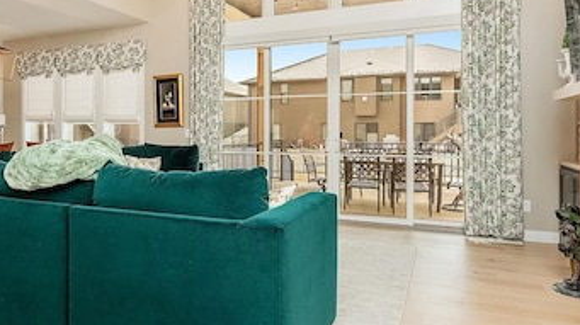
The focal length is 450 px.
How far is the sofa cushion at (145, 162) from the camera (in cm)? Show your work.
Opposite edges: (126, 162), (161, 164)
Actual span: about 31.8 cm
Apparent span = sqrt((161 - 126)^2 + (164 - 162)^2) = 35 px
Distance from the camera = focal length * actual span / apparent span = 450 * 31.8 / 35 = 408.9 cm
